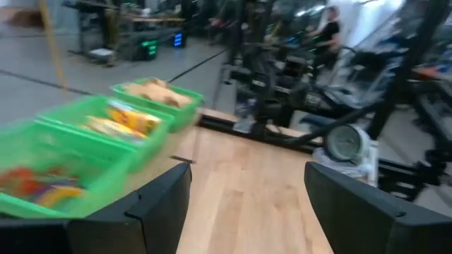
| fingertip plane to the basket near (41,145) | 163mm |
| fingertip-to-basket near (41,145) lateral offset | left by 246mm |
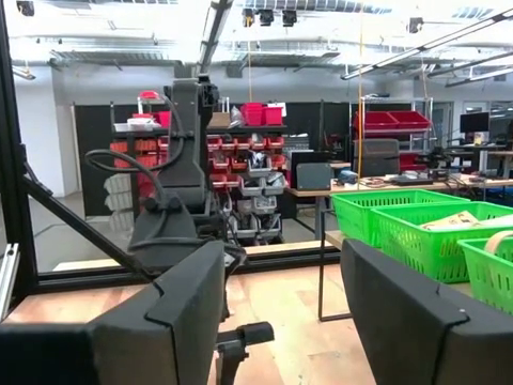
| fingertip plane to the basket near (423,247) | 191mm |
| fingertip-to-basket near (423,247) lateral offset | right by 153mm |
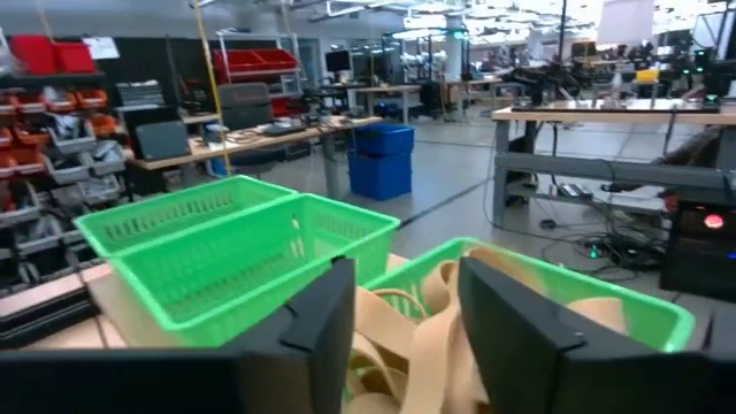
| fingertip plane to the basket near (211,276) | 148mm |
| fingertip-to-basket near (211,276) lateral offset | left by 133mm |
